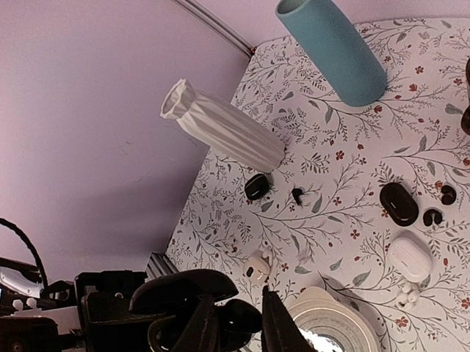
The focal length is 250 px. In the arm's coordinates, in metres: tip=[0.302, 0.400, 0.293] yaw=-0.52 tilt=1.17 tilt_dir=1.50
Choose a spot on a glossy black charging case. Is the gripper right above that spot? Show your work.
Glossy black charging case: at (402, 208)
Going straight down, the gripper lands at: (245, 302)
Gap right in the picture ≈ 0.038 m
Gap up in the picture ≈ 0.096 m
Picture right, in the arm's axes = (cos(yaw), sin(yaw)) = (cos(-0.52), sin(-0.52)) = (0.868, -0.497)
Picture up, in the arm's axes = (-sin(yaw), cos(yaw)) = (0.497, 0.868)
Move = gap right * picture right + gap up * picture up = 0.038 * (0.868, -0.497) + 0.096 * (0.497, 0.868) = (0.081, 0.064) m
Goal = tip + move = (0.302, 0.400) + (0.081, 0.064) = (0.383, 0.464) m
Distance to move = sqrt(0.081^2 + 0.064^2) = 0.103 m
Lined up (within 0.02 m)? 0.103 >= 0.02, so no
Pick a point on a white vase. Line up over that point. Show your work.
White vase: at (209, 119)
Going straight down, the gripper lands at: (245, 302)
Gap right in the picture ≈ -0.150 m
Gap up in the picture ≈ 0.261 m
Picture right, in the arm's axes = (cos(yaw), sin(yaw)) = (cos(-0.52), sin(-0.52)) = (0.868, -0.497)
Picture up, in the arm's axes = (-sin(yaw), cos(yaw)) = (0.497, 0.868)
Move = gap right * picture right + gap up * picture up = -0.150 * (0.868, -0.497) + 0.261 * (0.497, 0.868) = (0.000, 0.301) m
Goal = tip + move = (0.302, 0.400) + (0.000, 0.301) = (0.302, 0.701) m
Distance to move = sqrt(0.000^2 + 0.301^2) = 0.301 m
Lined up before the move (within 0.02 m)? 0.301 >= 0.02, so no
